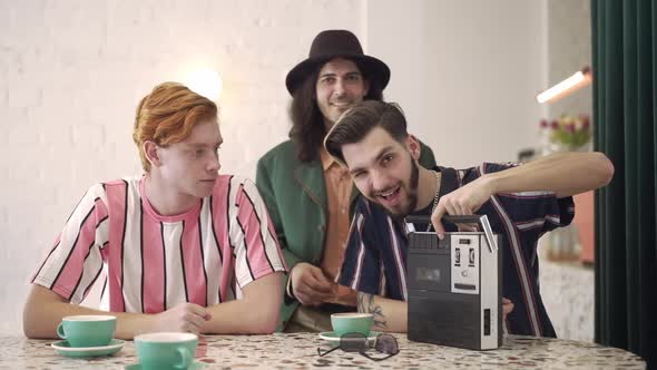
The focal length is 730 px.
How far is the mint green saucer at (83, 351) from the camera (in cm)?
133.8
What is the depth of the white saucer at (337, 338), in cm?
148.9
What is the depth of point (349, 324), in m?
1.470
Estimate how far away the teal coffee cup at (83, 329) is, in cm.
135.8
